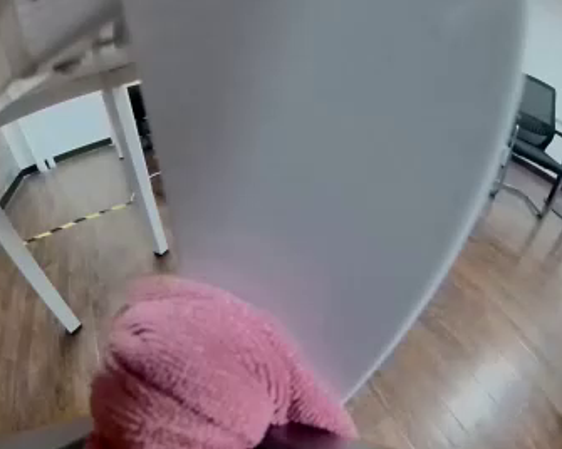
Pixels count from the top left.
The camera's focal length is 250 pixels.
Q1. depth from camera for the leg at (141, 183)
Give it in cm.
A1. Looks like 84.5 centimetres.

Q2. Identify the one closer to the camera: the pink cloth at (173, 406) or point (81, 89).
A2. Pretty sure it's the pink cloth at (173, 406).

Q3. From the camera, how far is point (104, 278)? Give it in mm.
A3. 870 millimetres or so.

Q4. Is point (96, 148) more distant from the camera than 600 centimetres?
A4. No

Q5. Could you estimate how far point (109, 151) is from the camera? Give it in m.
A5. Roughly 2.611 metres from the viewpoint.

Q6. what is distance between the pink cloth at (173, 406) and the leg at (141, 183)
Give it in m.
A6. My estimate is 0.948 metres.

